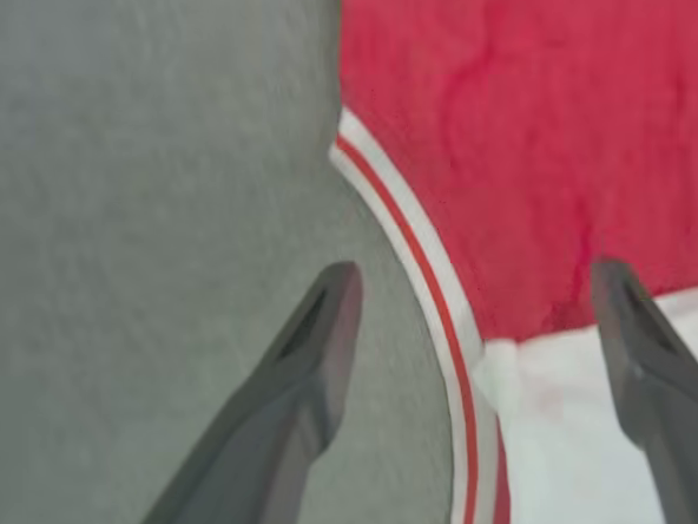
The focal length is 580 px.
point (x=186, y=82) camera distance: 0.199m
point (x=84, y=216) camera distance: 0.203m
point (x=83, y=142) camera distance: 0.202m
point (x=632, y=475) camera distance: 0.198m
